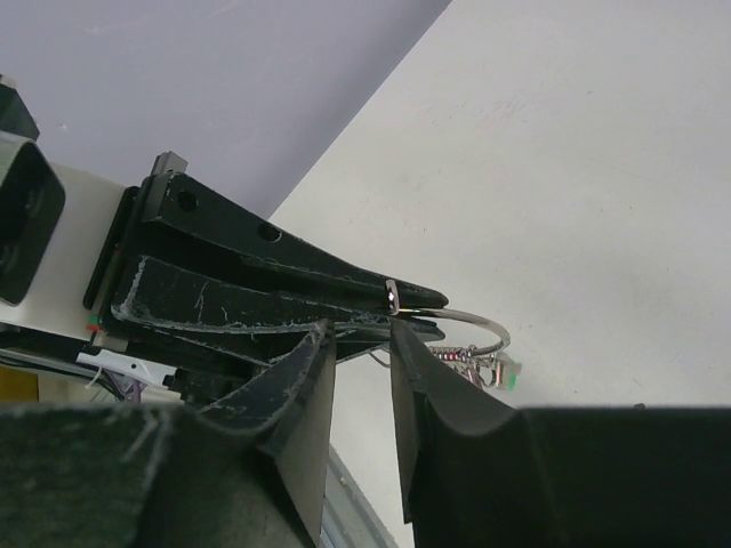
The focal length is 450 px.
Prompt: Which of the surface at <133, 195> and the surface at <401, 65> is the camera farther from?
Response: the surface at <401, 65>

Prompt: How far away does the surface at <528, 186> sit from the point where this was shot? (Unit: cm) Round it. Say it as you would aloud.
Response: fifty-three centimetres

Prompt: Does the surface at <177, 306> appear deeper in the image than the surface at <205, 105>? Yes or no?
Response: no

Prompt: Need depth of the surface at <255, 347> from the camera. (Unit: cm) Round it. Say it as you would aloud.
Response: eighteen centimetres

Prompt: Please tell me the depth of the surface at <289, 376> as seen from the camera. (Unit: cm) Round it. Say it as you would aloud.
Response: nine centimetres

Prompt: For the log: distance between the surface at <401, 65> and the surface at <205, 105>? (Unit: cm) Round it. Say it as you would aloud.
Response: thirty-three centimetres

